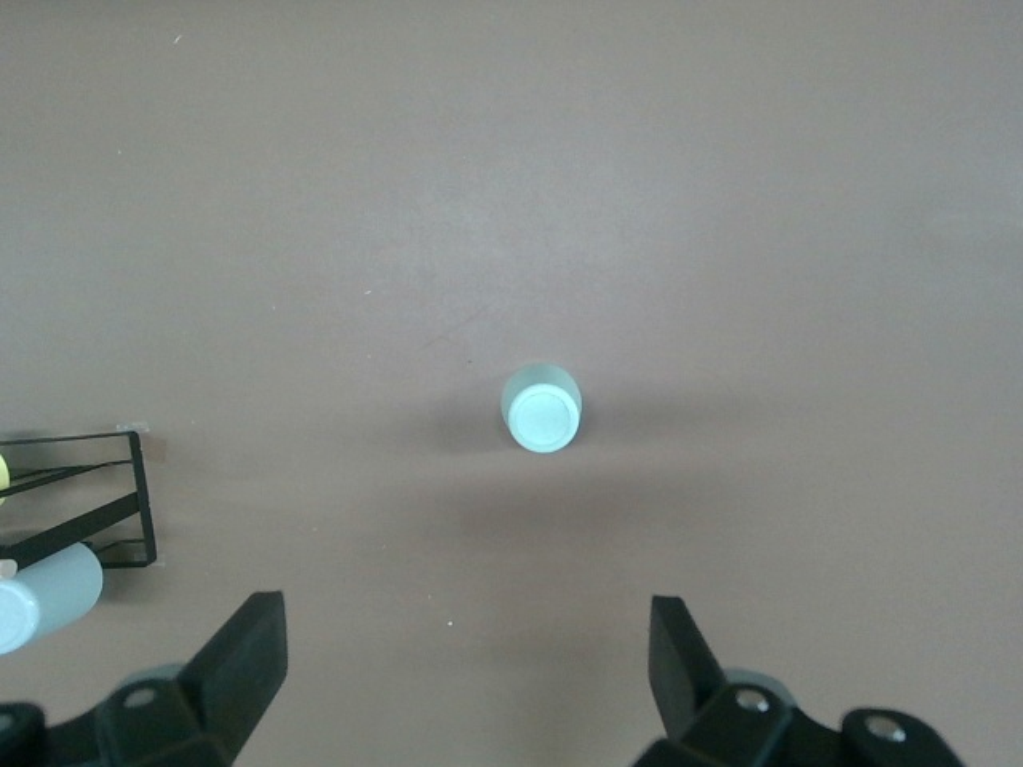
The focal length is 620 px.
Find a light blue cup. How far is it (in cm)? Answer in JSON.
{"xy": [541, 400], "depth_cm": 49.2}
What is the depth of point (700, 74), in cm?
53.3
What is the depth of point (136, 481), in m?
0.58
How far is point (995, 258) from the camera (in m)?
0.55
